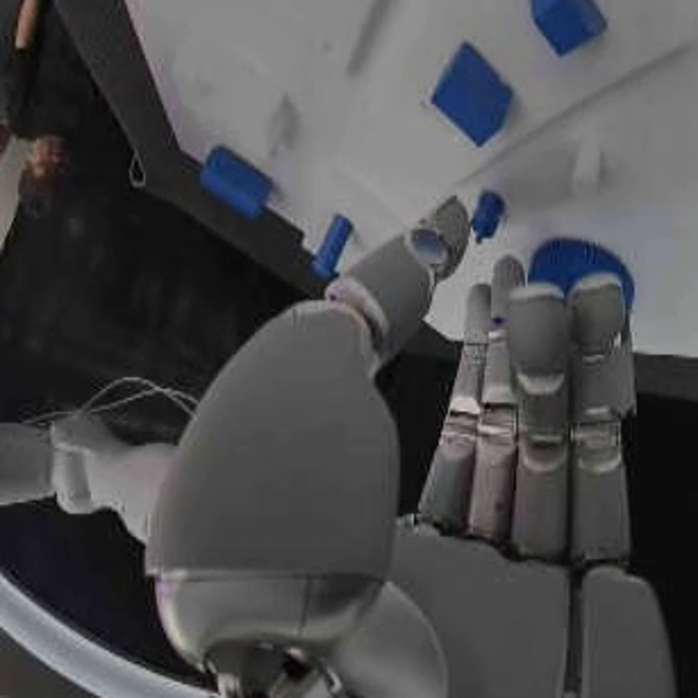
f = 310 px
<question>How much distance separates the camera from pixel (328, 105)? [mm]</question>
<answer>140 millimeters</answer>
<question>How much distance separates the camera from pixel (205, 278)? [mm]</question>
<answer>653 millimeters</answer>
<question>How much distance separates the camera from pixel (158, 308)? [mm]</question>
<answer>674 millimeters</answer>
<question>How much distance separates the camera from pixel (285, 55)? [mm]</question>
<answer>122 millimeters</answer>
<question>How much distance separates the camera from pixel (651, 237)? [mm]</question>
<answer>81 millimeters</answer>
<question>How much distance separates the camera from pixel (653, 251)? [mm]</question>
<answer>85 millimeters</answer>
